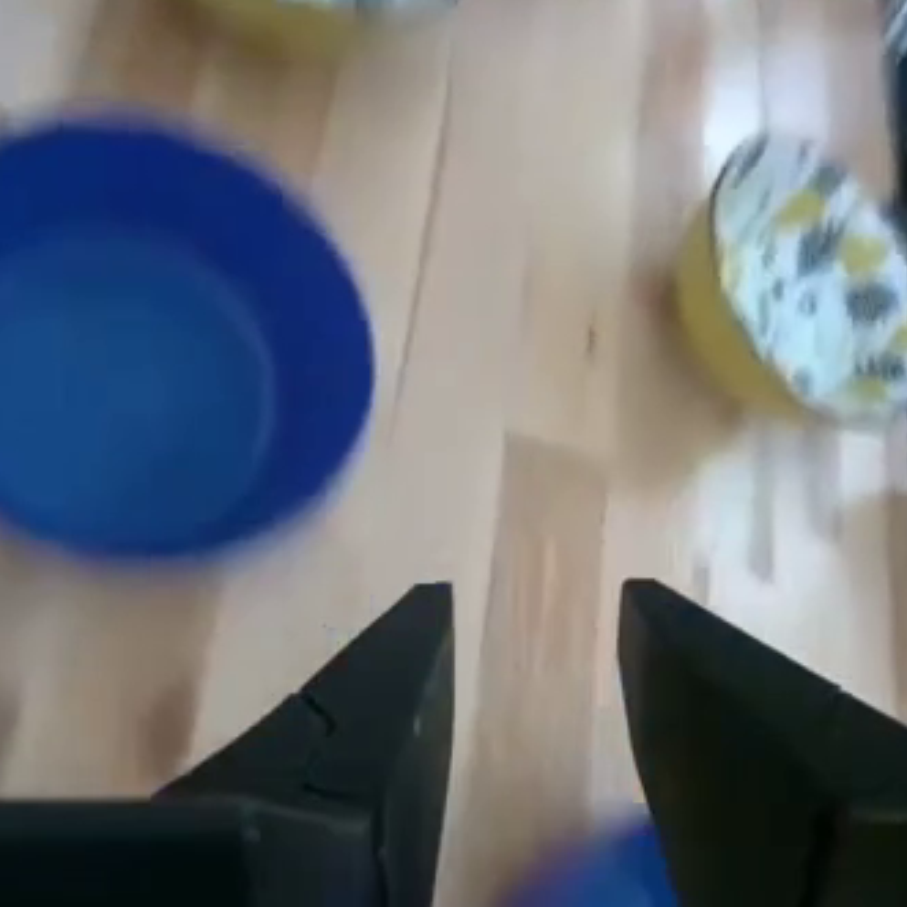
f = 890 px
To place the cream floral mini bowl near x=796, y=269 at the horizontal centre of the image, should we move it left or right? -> left
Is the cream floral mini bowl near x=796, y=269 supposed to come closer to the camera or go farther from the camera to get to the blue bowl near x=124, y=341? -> closer
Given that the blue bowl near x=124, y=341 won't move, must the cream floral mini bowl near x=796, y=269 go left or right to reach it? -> left
